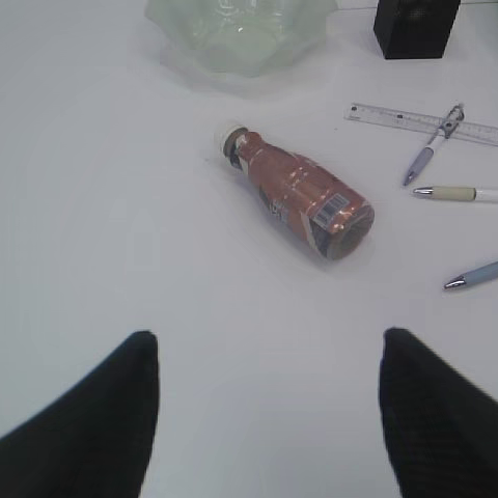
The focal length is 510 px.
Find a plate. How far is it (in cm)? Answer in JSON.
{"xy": [236, 30], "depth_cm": 63.4}
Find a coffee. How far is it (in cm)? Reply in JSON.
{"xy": [299, 195], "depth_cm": 40.9}
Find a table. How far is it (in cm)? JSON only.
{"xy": [63, 228], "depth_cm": 44.6}
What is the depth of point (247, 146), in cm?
45.2
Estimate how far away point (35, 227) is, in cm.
44.6
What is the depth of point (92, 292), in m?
0.407
